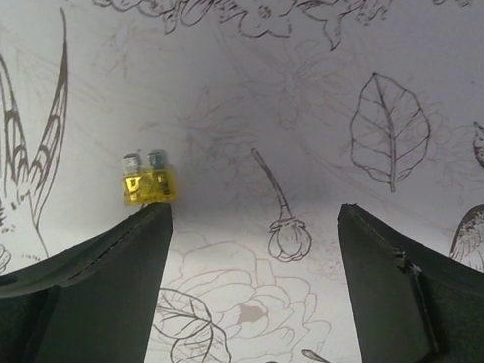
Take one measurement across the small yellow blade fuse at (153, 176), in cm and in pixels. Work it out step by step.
Actual span ≈ 1.8 cm
Edge pixels: (123, 180), (172, 174)
Apparent span = √((172 − 123)² + (180 − 174)²) = 49 px
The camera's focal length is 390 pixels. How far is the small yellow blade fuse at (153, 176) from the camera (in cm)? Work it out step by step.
Distance = focal length × actual span ÷ apparent span = 390 × 1.8 ÷ 49 = 14.3 cm
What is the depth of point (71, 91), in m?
0.131
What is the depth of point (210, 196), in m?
0.153
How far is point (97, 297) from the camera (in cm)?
8.2
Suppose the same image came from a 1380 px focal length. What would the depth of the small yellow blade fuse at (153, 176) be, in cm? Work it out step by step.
Distance = focal length × actual span ÷ apparent span = 1380 × 1.8 ÷ 49 = 50.7 cm
